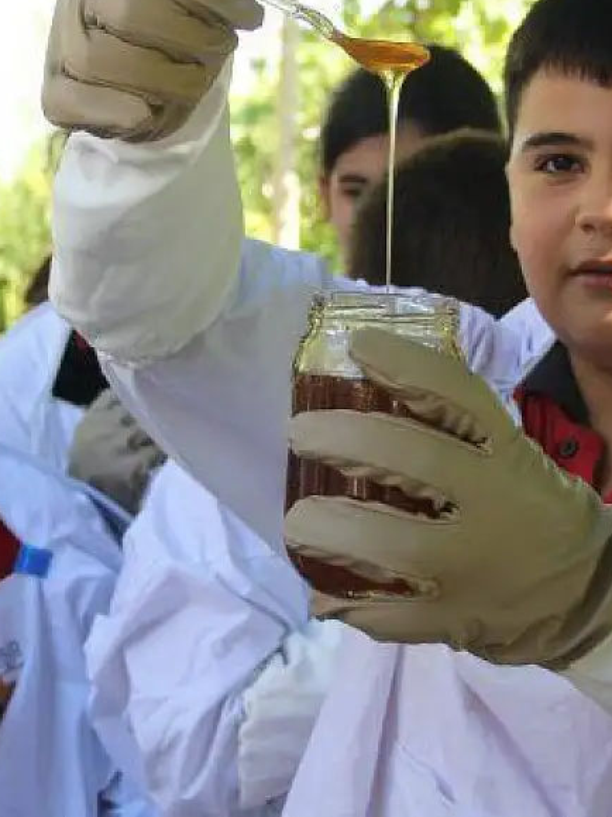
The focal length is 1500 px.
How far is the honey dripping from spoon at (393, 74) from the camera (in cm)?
147.2
